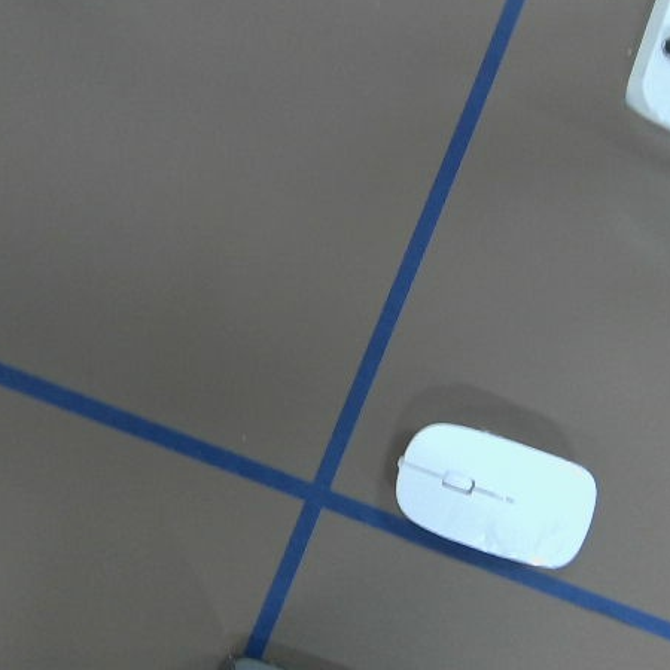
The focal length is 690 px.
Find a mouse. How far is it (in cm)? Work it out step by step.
Position in the image: (483, 490)
Edges: (399, 461), (588, 527)
Size in pixels = sqrt((588 - 399)^2 + (527 - 461)^2) = 200 px
True size ≈ 11.1 cm
Depth = focal length * true size / size in pixels = 690 * 11.1 / 200 = 38.3 cm
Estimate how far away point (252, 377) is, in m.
0.350
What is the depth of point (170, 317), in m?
0.341
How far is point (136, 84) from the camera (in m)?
0.338
